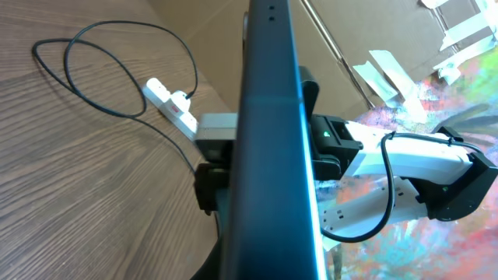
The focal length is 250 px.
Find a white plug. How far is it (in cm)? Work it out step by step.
Pixel: (172, 104)
Opposite edges: (165, 115), (186, 94)
Size in pixels = √((186 - 165)² + (115 - 94)²) = 30 px
Actual size ≈ 7.0 cm
Distance from the camera = focal length · actual size / size in pixels = 250 · 7.0 / 30 = 58.3 cm
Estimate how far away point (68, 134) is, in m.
0.366
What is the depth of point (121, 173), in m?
0.408
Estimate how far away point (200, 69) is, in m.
0.962
